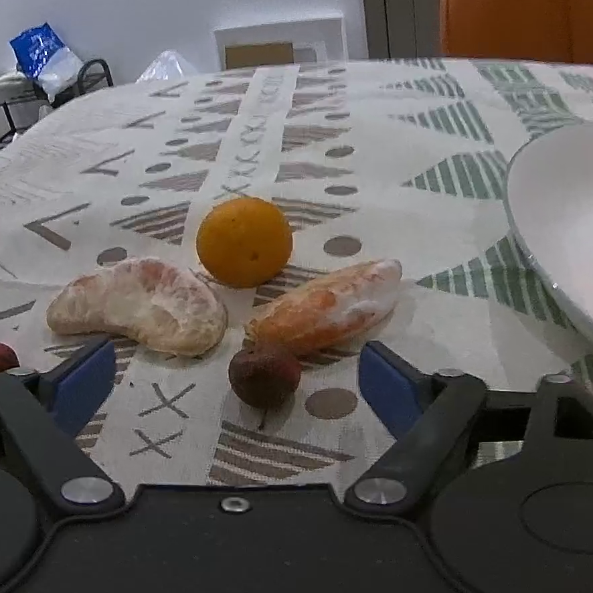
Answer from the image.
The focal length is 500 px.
Depth of the large orange @ column 245, row 236 from the viewer?
22.4 centimetres
the large orange @ column 245, row 236, width
4.4 centimetres
Compute the depth of the white plate @ column 583, row 188 in camera coordinates.
22.2 centimetres
